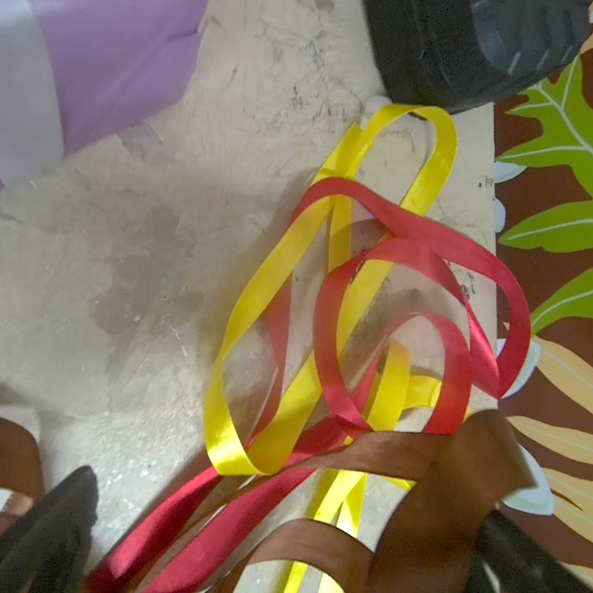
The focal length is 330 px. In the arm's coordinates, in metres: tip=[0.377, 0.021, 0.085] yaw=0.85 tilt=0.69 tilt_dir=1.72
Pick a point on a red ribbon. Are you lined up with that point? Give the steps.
Red ribbon: pixel (425, 256)
Where the gripper would land if lowered vertically: (190, 414)
Offset right in the picture: about 0.144 m
Offset up in the picture: about 0.080 m
Picture right, in the arm's axes = (cos(yaw), sin(yaw)) = (cos(0.85), sin(0.85)) = (0.660, 0.751)
Picture up, in the arm's axes = (-sin(yaw), cos(yaw)) = (-0.751, 0.660)
Move = offset right * picture right + offset up * picture up = 0.144 * (0.660, 0.751) + 0.080 * (-0.751, 0.660) = (0.035, 0.161) m
New position = tip + move = (0.377, 0.021) + (0.035, 0.161) = (0.412, 0.182) m
Length of the move = sqrt(0.035^2 + 0.161^2) = 0.165 m
Lined up (within 0.02 m)? 0.165 >= 0.02, so no
